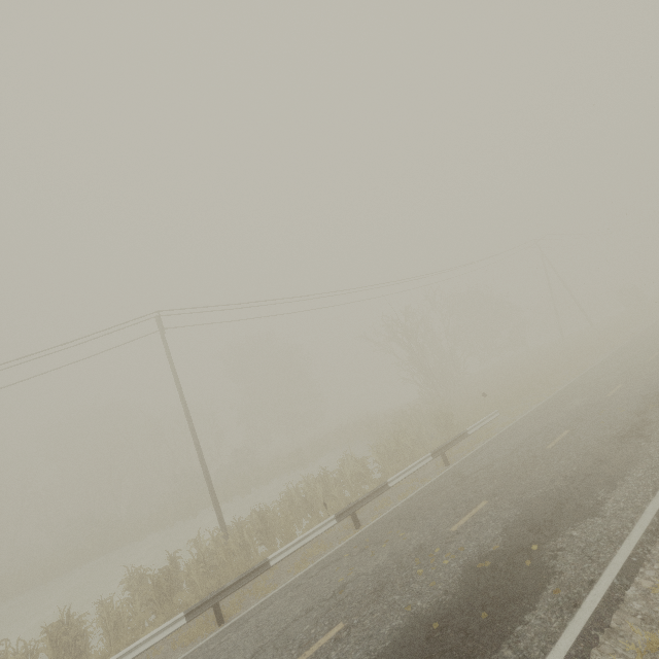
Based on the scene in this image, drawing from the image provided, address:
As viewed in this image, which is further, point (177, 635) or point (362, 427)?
point (362, 427)

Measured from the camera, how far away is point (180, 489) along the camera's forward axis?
1321 inches

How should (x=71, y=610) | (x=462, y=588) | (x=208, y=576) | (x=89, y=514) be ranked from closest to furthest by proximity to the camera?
(x=462, y=588) → (x=208, y=576) → (x=71, y=610) → (x=89, y=514)

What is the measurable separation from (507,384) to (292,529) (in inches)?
814

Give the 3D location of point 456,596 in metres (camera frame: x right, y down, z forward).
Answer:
(2.47, 5.19, 6.40)

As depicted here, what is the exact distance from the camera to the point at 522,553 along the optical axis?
6848mm

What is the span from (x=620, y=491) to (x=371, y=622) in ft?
20.7

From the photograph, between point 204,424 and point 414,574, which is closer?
point 414,574

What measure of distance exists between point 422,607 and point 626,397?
11.9 meters

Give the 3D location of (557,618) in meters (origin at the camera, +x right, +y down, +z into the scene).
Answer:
(3.60, 4.56, 5.21)

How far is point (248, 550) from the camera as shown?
13.5 metres

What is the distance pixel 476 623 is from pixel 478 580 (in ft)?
3.43

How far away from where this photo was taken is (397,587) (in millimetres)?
7352

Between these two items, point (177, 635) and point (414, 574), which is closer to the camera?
point (414, 574)

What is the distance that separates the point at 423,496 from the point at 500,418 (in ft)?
29.8

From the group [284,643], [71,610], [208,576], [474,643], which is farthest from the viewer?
[71,610]

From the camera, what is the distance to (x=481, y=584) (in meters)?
6.46

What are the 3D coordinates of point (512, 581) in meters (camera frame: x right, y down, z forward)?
(3.46, 4.77, 6.25)
